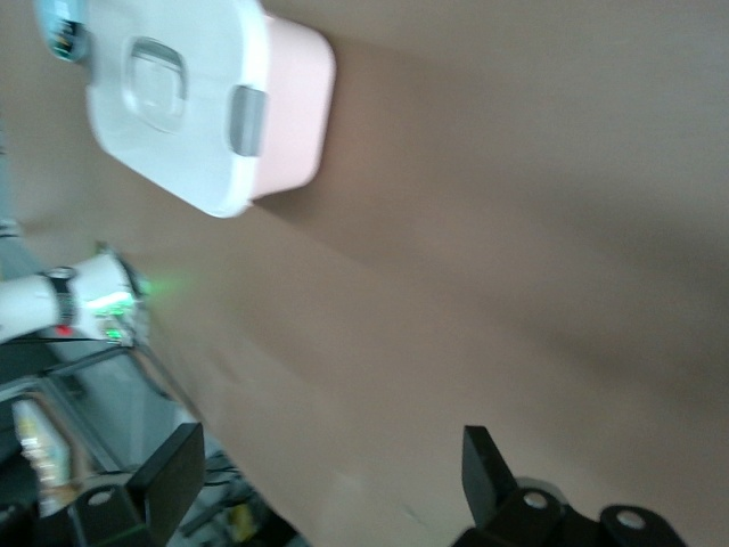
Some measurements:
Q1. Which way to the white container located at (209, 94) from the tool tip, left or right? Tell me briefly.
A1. Going by the photo, left.

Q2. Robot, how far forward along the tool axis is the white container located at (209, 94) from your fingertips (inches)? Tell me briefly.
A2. Estimated 12.7 inches.

